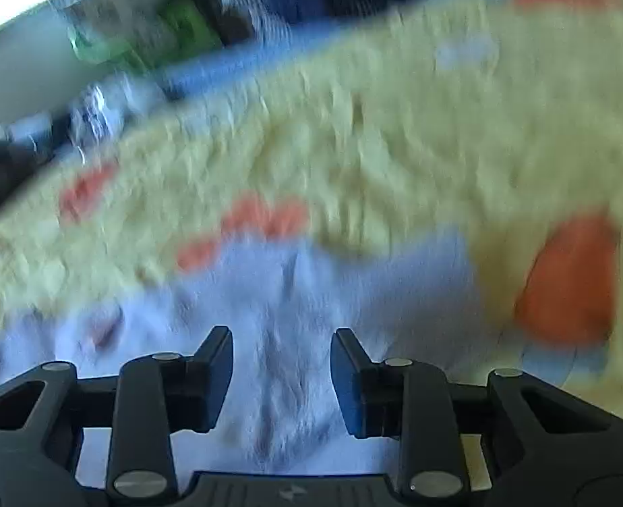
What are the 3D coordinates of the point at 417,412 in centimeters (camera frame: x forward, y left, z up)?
(8.0, -1.8, -2.7)

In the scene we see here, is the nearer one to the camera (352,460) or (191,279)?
(352,460)

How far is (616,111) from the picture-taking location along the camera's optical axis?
26.2 centimetres

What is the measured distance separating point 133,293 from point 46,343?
75 mm

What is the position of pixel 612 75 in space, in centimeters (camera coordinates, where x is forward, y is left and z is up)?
(29.3, -21.5, 12.1)

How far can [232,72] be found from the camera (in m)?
0.694

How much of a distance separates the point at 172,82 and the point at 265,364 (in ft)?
2.314

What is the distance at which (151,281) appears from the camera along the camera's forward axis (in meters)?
0.321

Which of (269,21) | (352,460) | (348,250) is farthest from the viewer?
(269,21)

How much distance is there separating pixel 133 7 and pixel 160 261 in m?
2.070

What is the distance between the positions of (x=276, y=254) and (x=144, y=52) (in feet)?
6.320

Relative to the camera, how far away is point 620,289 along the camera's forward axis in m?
0.175

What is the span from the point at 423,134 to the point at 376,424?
27.2 centimetres

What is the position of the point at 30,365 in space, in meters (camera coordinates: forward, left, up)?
(0.295, 0.188, -0.079)

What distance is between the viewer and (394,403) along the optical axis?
0.097m

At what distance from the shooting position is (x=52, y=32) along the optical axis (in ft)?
6.481

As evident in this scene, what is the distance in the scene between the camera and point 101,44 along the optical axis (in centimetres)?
183.6

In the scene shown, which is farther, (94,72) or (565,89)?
(94,72)

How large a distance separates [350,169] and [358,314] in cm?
15.5

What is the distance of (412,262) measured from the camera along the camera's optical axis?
0.210 meters

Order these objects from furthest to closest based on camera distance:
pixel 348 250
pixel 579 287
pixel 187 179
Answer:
pixel 187 179 → pixel 348 250 → pixel 579 287

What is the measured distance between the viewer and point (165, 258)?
1.118 ft

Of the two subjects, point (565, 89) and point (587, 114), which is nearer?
point (587, 114)
